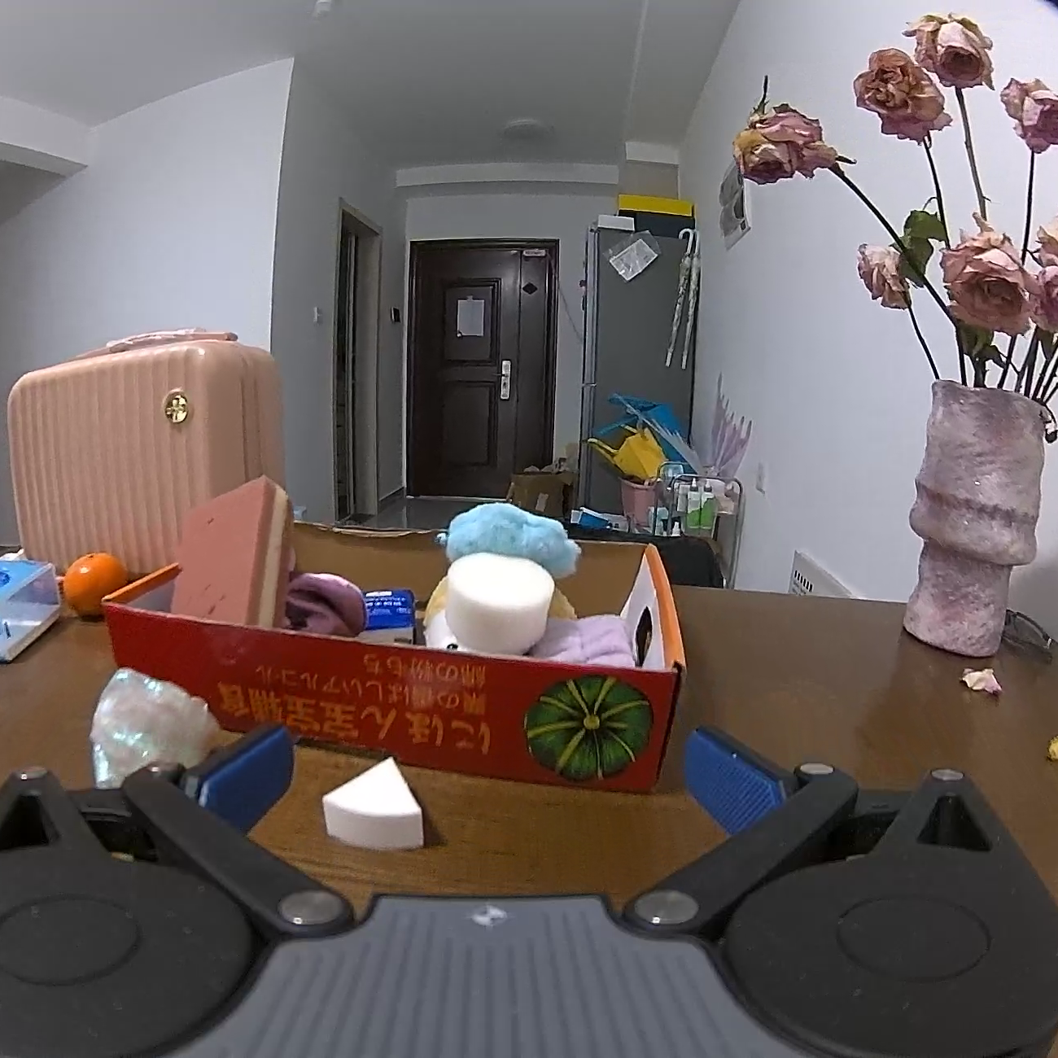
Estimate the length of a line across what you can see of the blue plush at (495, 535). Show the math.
True span ≈ 8.5 cm
Edges: (448, 528), (579, 549)
Span in pixels = √((579 − 448)² + (549 − 528)²) = 133 px
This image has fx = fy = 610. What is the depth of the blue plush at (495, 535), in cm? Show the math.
Depth = focal length × true span / span in pixels = 610 × 8.5 / 133 = 39.0 cm
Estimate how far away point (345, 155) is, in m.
2.912
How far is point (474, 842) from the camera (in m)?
0.251
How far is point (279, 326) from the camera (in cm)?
259.0
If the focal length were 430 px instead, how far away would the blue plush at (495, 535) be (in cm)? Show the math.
Depth = focal length × true span / span in pixels = 430 × 8.5 / 133 = 27.5 cm
